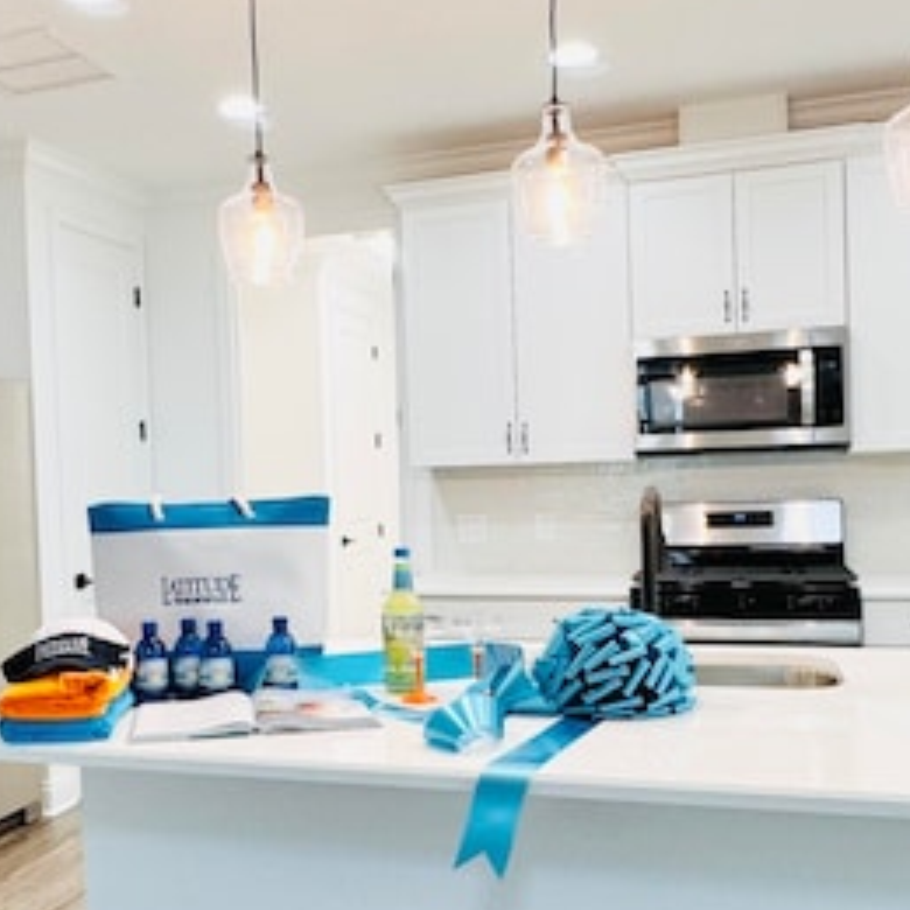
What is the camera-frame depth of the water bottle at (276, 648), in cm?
213.5
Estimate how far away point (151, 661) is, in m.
2.172
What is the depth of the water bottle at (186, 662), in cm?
217.2
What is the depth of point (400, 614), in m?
2.037
